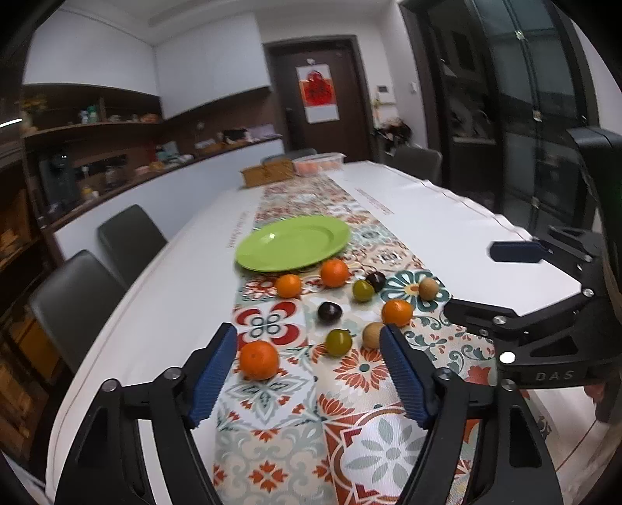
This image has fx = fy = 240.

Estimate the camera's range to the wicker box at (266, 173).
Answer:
That's 1110 mm.
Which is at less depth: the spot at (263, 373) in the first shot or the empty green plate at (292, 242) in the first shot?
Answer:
The closer one is the spot at (263, 373) in the first shot.
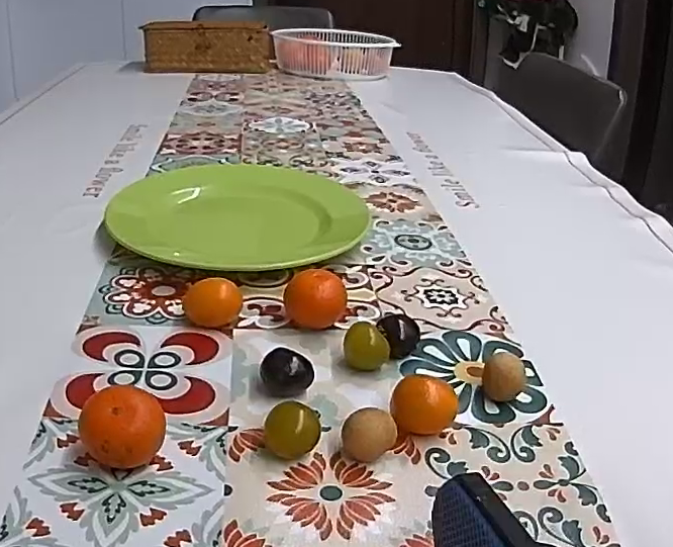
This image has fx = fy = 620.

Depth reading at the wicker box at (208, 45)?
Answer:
Depth: 1172 mm.
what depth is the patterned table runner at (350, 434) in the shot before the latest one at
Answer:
About 155 mm from the camera.
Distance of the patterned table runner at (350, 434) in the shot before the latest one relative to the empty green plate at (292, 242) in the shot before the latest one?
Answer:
Around 371 mm, point to point.
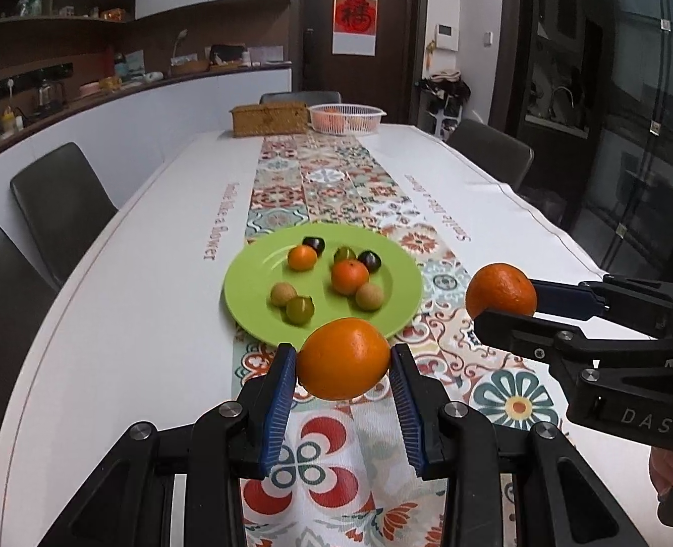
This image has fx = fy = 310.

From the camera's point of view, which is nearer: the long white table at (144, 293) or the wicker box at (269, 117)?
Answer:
the long white table
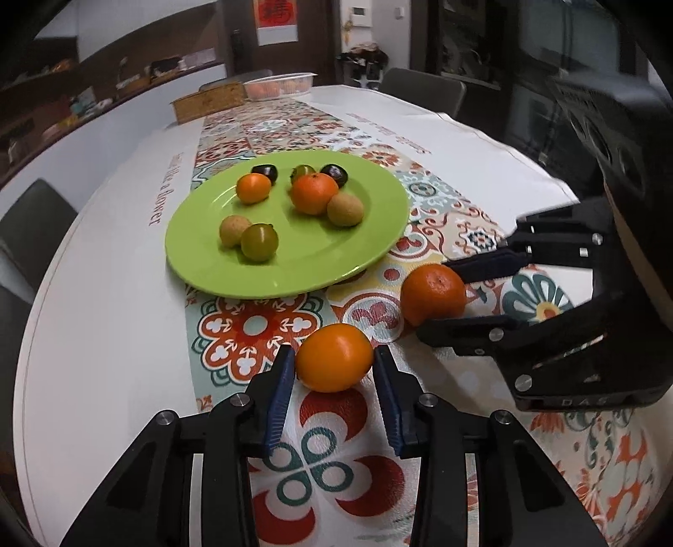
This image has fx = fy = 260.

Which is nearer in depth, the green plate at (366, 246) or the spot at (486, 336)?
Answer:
That's the spot at (486, 336).
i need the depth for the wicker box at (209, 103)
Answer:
Depth: 643 mm.
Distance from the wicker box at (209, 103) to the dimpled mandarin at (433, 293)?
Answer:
It's about 938 mm.
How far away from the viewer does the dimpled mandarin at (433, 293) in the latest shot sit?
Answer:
The camera is 131 mm from the dimpled mandarin at (433, 293) in the latest shot.
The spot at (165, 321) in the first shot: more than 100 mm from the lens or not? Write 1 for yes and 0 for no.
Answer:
1
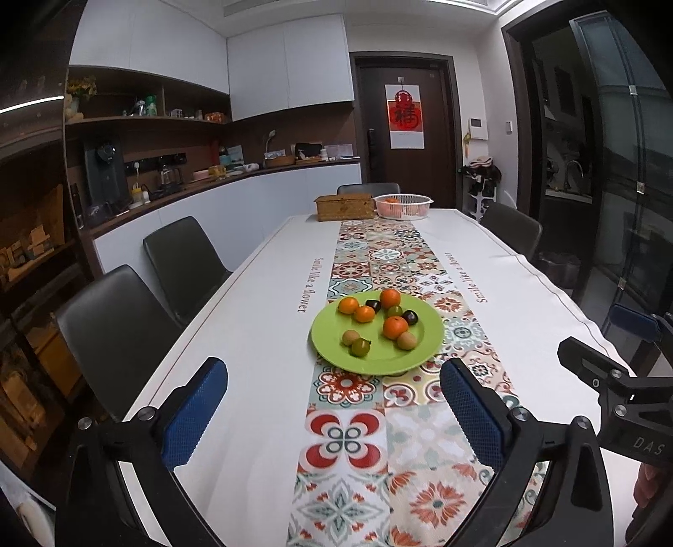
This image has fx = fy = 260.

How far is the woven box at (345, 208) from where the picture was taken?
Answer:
I'd say 1096 mm.
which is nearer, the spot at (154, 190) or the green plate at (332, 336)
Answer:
The green plate at (332, 336) is in front.
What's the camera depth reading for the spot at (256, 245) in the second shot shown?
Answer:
486 mm, roughly.
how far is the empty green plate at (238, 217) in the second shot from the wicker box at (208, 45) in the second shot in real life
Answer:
I get 775 mm.
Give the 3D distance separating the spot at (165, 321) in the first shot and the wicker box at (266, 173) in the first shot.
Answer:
950 mm or so.
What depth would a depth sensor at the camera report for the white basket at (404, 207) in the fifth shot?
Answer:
The camera is 1010 mm from the white basket at (404, 207) in the fifth shot.
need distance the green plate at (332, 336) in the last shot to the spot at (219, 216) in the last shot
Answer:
About 1352 mm apart.
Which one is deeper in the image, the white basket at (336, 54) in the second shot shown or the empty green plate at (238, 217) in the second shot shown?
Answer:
The white basket is farther.
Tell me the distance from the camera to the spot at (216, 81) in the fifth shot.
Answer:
It's 1387 mm away.
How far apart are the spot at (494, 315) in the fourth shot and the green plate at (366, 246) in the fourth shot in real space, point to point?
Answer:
Somewhere around 97 mm.
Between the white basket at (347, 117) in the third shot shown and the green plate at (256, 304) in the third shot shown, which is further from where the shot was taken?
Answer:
The white basket lies farther out.
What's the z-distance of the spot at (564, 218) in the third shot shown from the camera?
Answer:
About 1285 mm.
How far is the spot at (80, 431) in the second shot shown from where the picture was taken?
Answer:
I'd say 262 mm.
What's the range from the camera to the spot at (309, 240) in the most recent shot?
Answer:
The depth is 925 mm.
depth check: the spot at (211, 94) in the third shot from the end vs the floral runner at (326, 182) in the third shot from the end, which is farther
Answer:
The spot at (211, 94) in the third shot from the end lies farther out.
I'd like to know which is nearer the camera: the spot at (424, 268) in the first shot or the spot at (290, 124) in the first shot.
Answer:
The spot at (424, 268) in the first shot is closer.
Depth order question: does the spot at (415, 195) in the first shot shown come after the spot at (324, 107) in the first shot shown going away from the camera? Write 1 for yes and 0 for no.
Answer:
0
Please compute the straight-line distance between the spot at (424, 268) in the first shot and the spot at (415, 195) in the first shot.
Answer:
Straight line: 384 mm.
